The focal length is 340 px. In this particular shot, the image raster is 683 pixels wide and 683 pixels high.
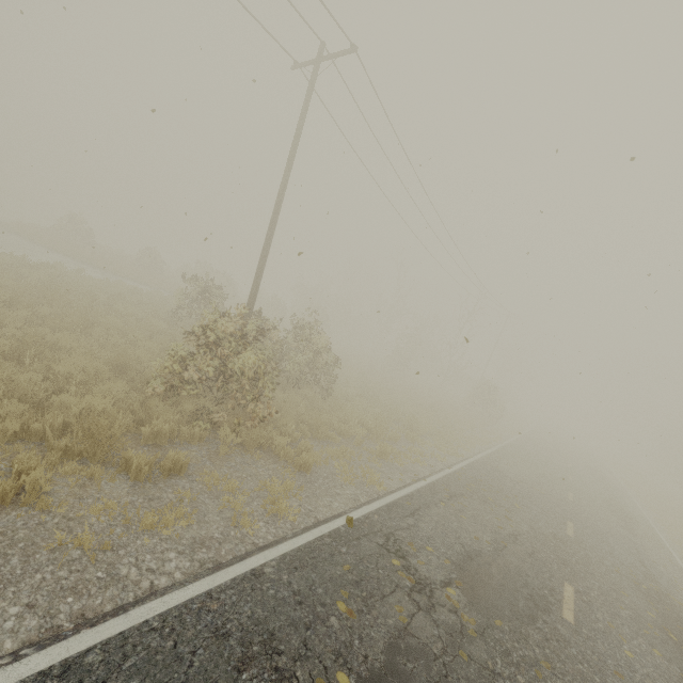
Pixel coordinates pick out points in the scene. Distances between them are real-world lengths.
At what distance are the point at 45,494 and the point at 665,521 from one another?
91.6 ft

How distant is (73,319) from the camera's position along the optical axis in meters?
10.2

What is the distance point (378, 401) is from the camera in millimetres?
16688

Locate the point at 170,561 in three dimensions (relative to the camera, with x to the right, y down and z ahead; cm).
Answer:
(-210, 270, 419)

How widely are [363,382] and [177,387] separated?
12550 millimetres

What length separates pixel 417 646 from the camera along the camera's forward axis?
4.19 meters

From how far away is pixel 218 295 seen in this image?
636 inches

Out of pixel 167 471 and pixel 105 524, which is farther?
pixel 167 471

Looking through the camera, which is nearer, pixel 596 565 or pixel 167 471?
pixel 167 471

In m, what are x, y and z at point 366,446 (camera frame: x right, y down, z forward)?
(0.81, 3.40, 11.05)

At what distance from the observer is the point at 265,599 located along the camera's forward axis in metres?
4.04

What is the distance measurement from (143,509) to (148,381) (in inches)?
132

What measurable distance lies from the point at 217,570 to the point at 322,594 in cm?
138

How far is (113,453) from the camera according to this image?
574 centimetres

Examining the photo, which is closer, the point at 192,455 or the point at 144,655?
the point at 144,655

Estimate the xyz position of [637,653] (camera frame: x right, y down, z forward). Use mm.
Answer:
(5088, 5363, 5867)

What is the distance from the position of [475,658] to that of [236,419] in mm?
5679

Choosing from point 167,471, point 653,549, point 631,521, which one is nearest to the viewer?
point 167,471

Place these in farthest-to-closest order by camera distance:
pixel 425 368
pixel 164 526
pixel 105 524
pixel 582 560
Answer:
pixel 425 368 → pixel 582 560 → pixel 164 526 → pixel 105 524

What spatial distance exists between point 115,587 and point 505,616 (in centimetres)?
555
